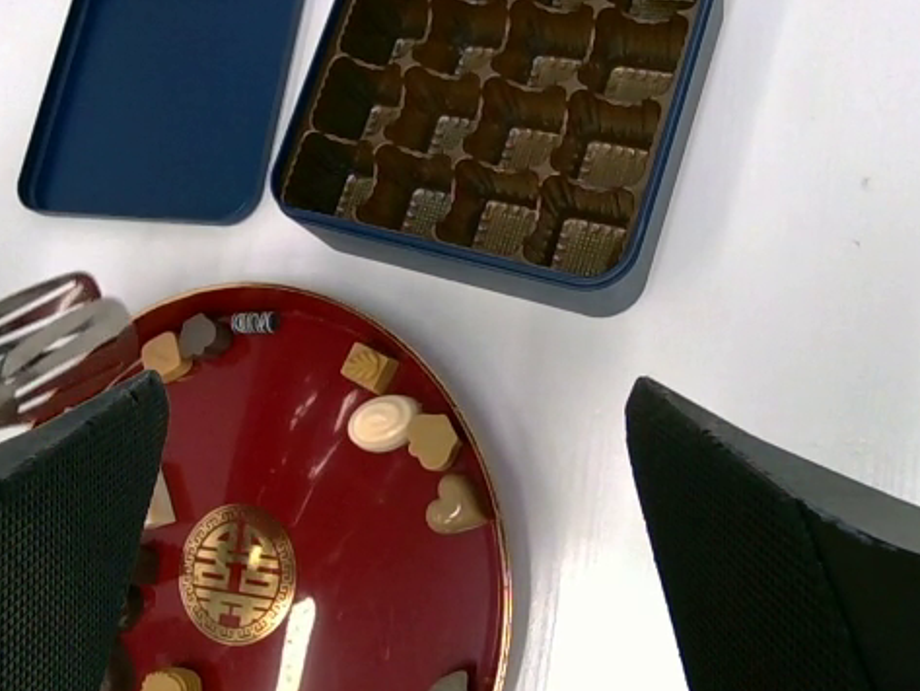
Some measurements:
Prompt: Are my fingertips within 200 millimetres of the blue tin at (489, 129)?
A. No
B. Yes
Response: A.

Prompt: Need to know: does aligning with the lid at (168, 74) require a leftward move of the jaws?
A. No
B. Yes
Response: B.

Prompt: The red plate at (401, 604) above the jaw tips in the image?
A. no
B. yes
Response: A.

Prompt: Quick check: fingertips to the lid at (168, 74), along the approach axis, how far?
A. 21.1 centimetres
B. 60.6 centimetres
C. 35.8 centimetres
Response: C.

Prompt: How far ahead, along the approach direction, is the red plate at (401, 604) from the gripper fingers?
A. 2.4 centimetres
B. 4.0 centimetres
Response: B.

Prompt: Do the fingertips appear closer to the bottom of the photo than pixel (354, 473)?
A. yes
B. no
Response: B.

